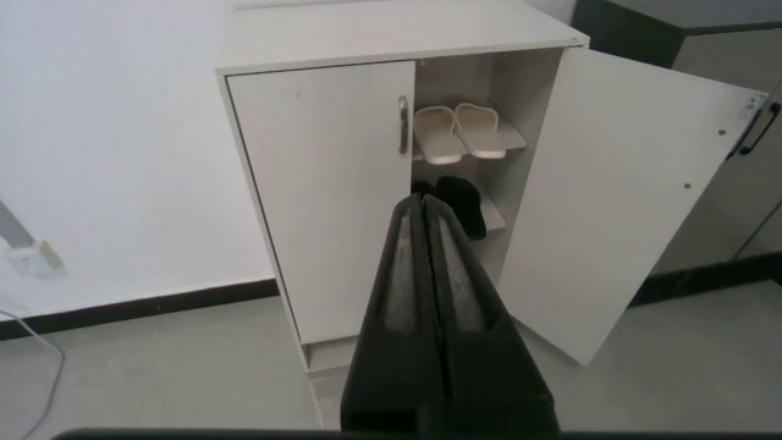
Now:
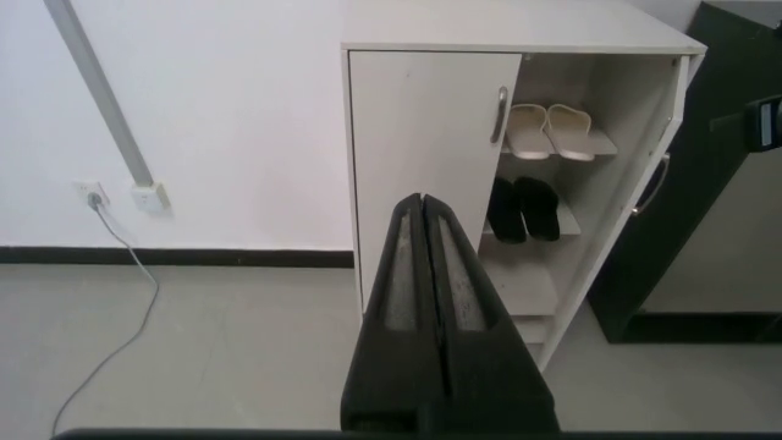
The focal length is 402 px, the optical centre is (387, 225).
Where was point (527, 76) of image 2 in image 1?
[428, 78]
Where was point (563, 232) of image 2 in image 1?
[490, 228]
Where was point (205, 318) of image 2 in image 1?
[126, 381]
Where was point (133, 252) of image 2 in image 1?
[24, 322]
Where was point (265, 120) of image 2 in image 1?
[157, 155]
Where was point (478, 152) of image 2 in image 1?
[389, 163]
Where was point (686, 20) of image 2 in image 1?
[569, 11]
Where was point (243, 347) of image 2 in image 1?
[175, 405]
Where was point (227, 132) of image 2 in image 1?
[115, 173]
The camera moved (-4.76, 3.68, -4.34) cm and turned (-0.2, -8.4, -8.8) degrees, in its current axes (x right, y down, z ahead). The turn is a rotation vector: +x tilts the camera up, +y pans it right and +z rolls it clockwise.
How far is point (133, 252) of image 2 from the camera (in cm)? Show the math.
In image 1: (24, 322)
Lens distortion: small
Corrected for the turn = (24, 322) rotated by (0.2, 8.4, 8.8) degrees = (110, 264)
Disparity in x = 110 - 133 = -23 px
Pixels from centre = 110 - 387 = -277 px
Depth = (focal length · move right - pixels from centre · move ahead) / disparity = (402 · (-4.76) - (-277) · (-4.34)) / (-23) = (-1913.52 - 1202.18) / (-23) = -3115.7 / (-23) = 135.5 cm
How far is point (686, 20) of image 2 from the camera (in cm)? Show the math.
In image 1: (569, 11)
Lens distortion: small
Corrected for the turn = (569, 11) rotated by (0.2, 8.4, 8.8) degrees = (681, 28)
Disparity in y = 28 - 20 = 8 px, too small to triangulate
Depth ≈ 90.1 cm
